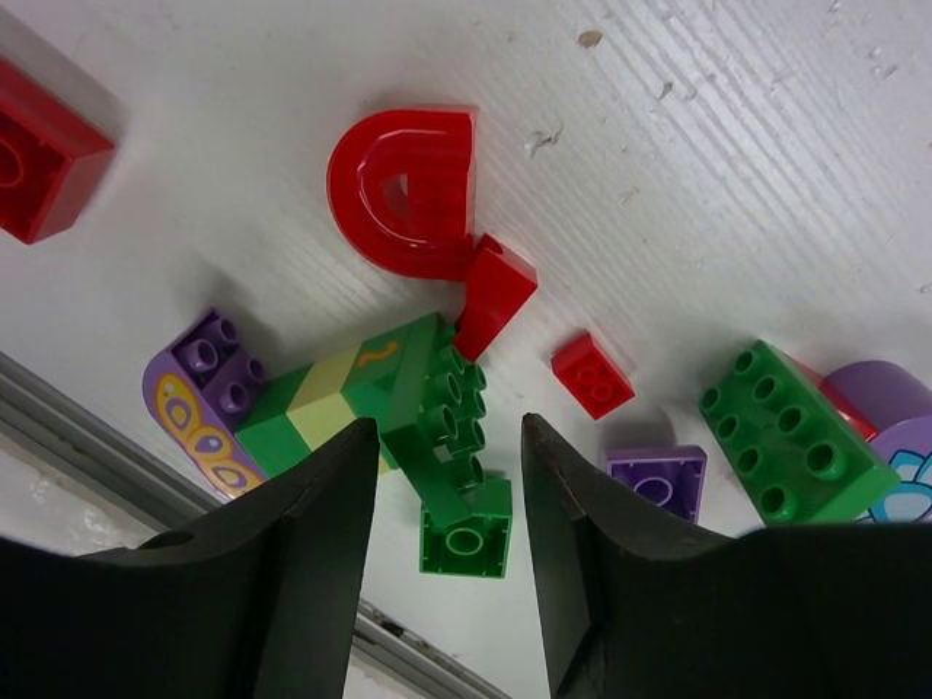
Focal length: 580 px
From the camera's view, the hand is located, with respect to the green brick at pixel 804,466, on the left.
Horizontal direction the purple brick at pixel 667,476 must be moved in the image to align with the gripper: left.
